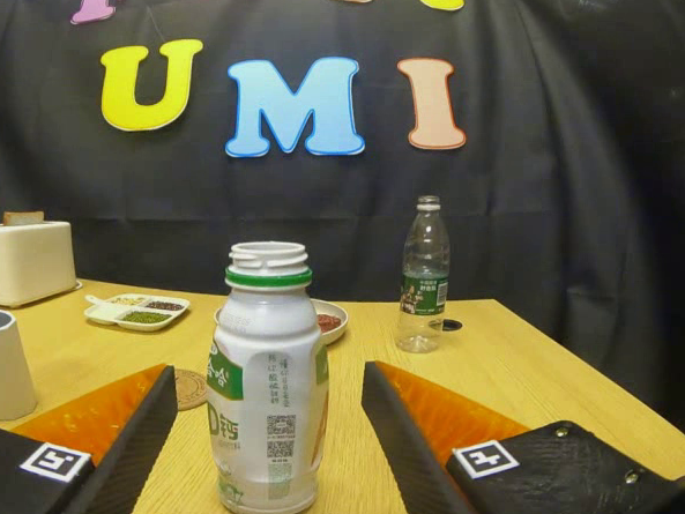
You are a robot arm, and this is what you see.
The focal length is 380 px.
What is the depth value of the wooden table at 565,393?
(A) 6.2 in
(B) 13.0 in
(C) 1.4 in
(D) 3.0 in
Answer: (B)
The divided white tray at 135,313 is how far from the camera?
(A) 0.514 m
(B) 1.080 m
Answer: (A)
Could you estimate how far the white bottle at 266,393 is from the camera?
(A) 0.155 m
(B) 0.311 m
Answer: (A)
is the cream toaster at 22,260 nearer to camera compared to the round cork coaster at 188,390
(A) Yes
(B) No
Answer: (B)
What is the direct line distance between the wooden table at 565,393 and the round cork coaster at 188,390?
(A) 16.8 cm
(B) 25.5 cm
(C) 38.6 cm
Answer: (C)
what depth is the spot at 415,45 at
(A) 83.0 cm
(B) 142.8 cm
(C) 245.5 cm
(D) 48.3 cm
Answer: (A)
